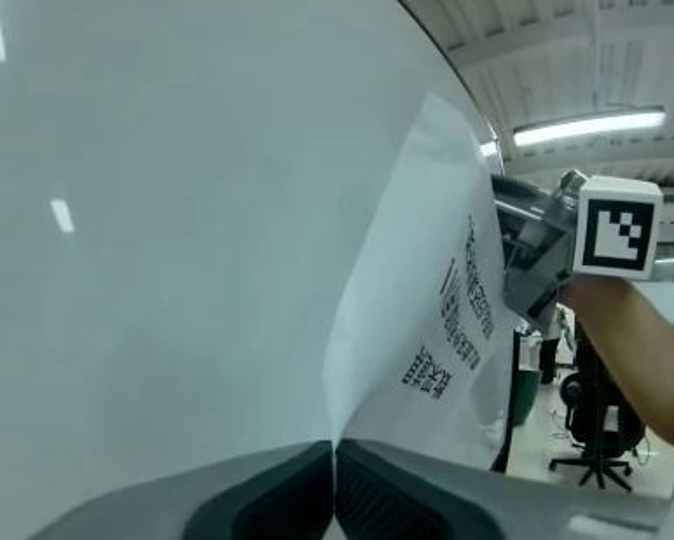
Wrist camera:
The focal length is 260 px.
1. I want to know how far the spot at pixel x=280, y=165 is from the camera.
about 146 mm
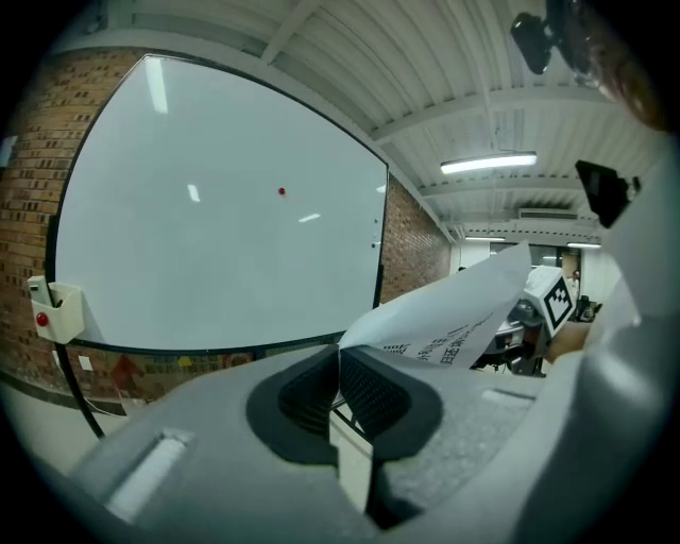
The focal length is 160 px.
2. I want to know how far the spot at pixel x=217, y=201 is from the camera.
about 325 mm
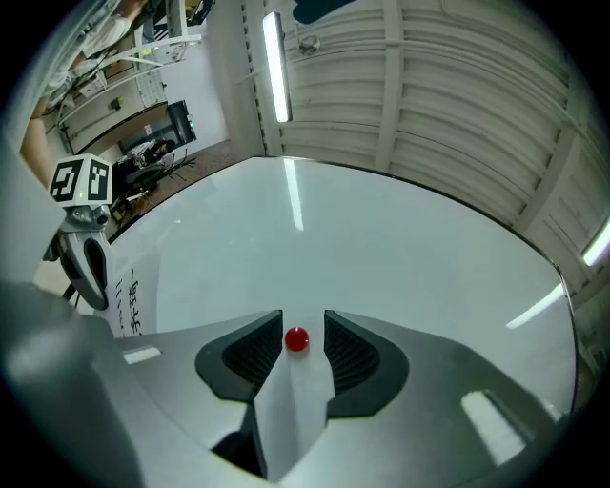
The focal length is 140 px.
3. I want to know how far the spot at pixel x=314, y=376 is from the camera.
about 81 mm
